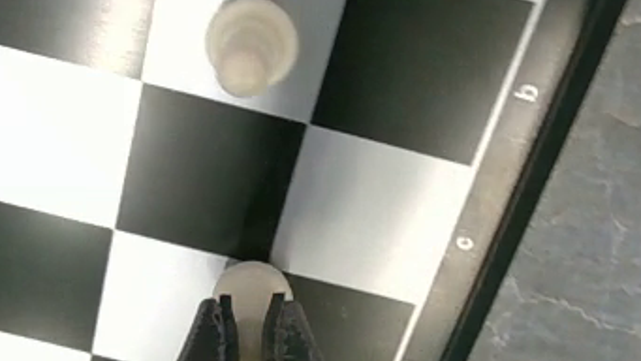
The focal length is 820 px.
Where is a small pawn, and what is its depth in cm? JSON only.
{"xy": [254, 46], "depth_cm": 13.6}
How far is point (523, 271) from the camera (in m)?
0.18
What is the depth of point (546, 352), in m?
0.19
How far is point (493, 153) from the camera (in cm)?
15.1
